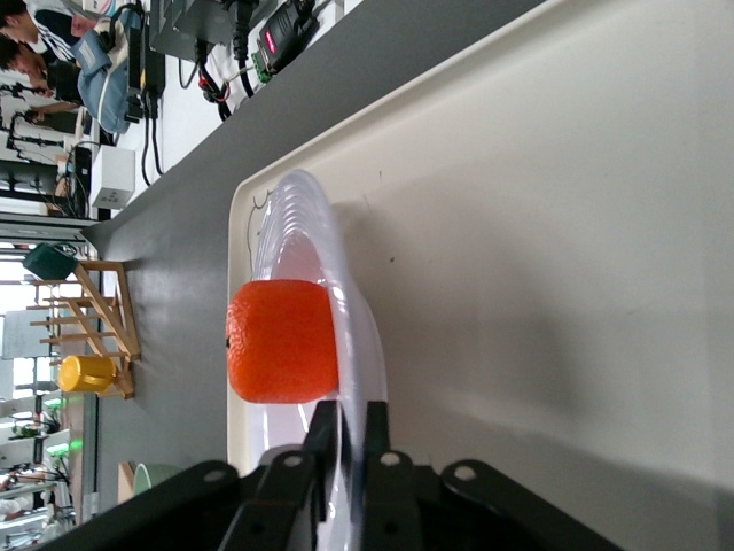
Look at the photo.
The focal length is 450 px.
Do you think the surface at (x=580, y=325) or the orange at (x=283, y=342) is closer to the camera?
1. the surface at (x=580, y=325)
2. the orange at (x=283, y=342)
1. the surface at (x=580, y=325)
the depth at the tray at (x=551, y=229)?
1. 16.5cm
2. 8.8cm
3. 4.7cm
1. 16.5cm
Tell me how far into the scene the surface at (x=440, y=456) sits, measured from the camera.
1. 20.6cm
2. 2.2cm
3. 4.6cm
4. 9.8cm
1. 20.6cm
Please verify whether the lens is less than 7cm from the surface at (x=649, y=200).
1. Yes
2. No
2. No
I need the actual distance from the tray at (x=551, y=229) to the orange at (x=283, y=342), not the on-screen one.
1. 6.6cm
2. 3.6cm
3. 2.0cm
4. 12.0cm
4. 12.0cm
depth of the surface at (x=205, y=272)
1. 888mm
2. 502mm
2. 502mm
